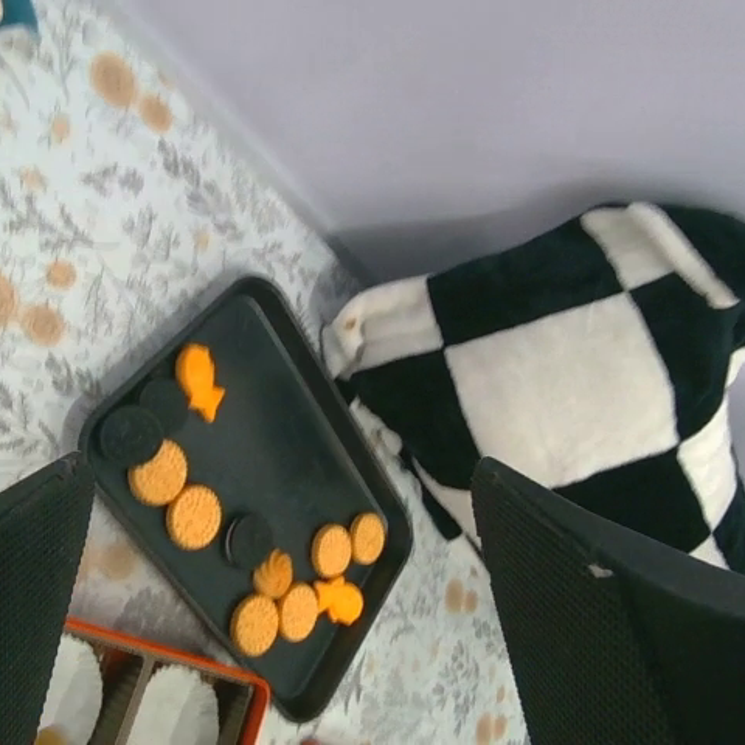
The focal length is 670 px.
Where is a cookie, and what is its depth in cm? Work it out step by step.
Position in the image: (193, 517)
Opposite edges: (173, 539), (216, 496)
Span in the image = sqrt((216 - 173)**2 + (539 - 496)**2) = 61 px
Real span ~ 4.7 cm
Distance = focal length * real span / span in the image = 670 * 4.7 / 61 = 51.6 cm
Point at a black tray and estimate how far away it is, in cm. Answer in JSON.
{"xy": [283, 410], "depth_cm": 60.8}
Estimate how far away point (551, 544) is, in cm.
10.3
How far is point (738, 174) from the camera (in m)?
0.479
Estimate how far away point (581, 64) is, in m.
0.445
